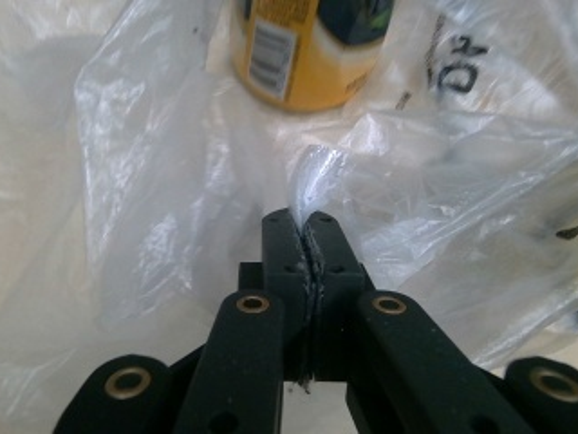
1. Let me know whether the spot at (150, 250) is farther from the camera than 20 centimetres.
no
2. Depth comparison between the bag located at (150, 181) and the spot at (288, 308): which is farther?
the bag located at (150, 181)
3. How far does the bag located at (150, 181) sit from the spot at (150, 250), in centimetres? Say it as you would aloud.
three centimetres
